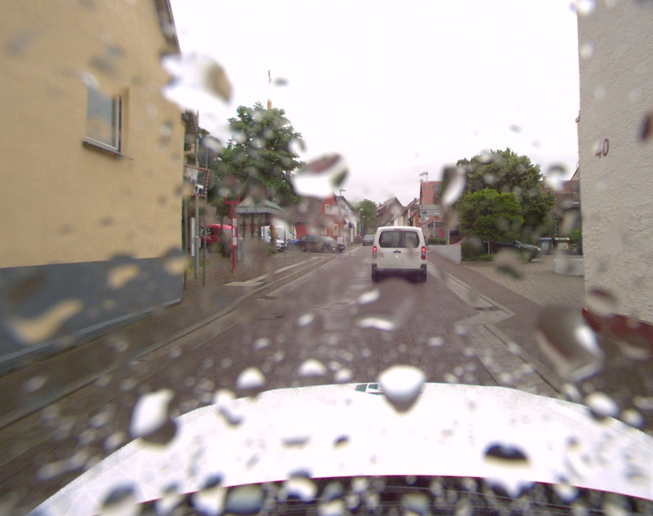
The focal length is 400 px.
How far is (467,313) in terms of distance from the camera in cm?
749

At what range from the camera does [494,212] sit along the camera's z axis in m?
18.9

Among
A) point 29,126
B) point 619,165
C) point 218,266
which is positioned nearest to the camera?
point 619,165

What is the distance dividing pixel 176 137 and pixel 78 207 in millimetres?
3329

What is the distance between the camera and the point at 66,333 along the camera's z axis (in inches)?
233

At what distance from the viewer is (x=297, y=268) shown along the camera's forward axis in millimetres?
16800

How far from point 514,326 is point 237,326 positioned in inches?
185

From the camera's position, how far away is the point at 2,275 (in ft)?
16.1

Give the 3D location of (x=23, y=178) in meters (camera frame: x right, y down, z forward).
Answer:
(-3.40, -0.93, 5.13)

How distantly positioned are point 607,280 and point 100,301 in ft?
24.0

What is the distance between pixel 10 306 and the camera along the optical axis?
5.04 m

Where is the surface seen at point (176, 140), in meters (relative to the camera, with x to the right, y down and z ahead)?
(-3.05, -2.45, 8.82)

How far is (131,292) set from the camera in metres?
7.38

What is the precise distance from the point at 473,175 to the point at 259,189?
1899cm

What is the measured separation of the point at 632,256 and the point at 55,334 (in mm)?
7324

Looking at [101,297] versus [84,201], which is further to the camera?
[101,297]

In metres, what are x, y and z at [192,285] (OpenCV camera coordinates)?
(-3.52, 0.69, 11.70)

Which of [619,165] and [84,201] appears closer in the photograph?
[619,165]

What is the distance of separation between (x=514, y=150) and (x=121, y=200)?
34188 millimetres

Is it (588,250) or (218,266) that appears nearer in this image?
(588,250)

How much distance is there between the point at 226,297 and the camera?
978cm

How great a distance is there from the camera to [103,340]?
6.48 meters

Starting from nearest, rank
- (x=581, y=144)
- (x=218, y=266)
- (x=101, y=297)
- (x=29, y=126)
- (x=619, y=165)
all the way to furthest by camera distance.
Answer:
(x=619, y=165) < (x=29, y=126) < (x=581, y=144) < (x=101, y=297) < (x=218, y=266)
